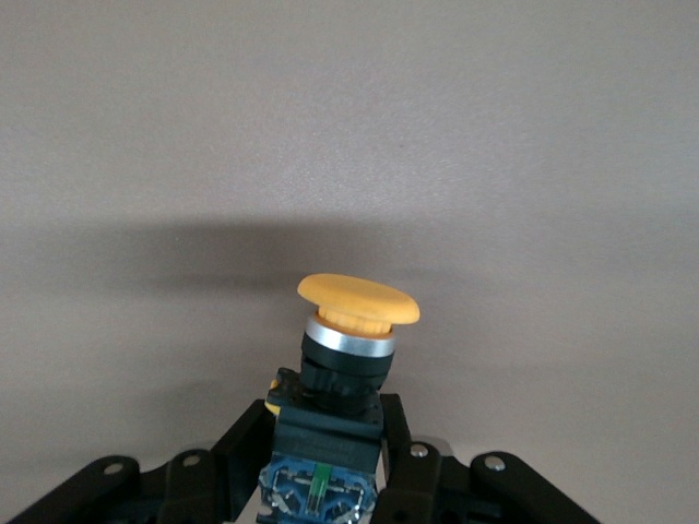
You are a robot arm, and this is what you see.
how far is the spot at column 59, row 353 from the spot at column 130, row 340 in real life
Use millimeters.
About 30 mm.

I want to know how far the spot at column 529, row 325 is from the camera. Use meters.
About 0.188 m.

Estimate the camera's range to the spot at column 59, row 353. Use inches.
About 7.0 in.

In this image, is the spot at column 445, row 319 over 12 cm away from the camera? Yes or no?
Yes.

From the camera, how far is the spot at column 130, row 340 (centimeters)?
About 17.8 cm.

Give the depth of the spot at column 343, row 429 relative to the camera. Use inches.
About 5.2 in.

